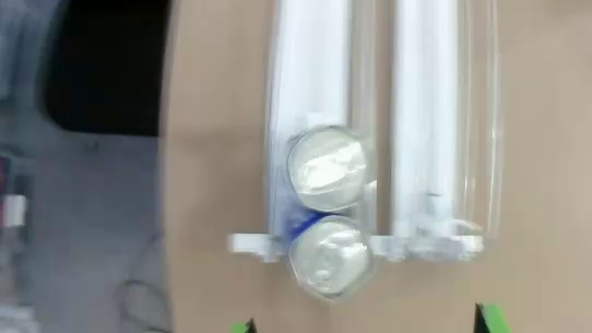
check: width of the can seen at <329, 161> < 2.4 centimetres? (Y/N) N
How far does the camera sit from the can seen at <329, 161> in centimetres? 22.8 centimetres
